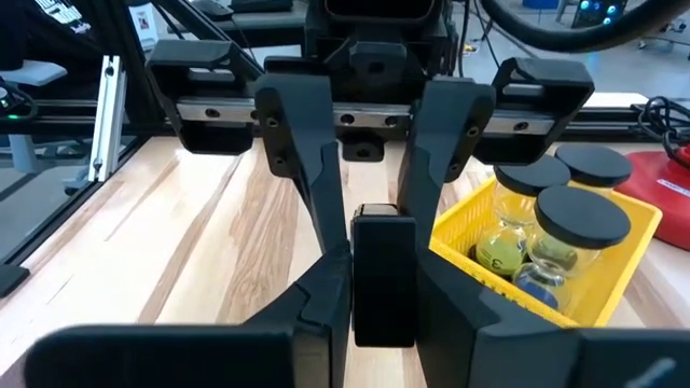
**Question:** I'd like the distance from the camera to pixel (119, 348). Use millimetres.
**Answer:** 36

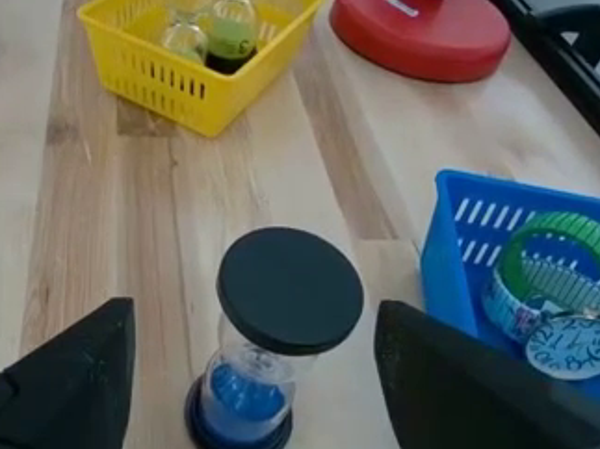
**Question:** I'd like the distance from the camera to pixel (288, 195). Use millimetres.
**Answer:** 365

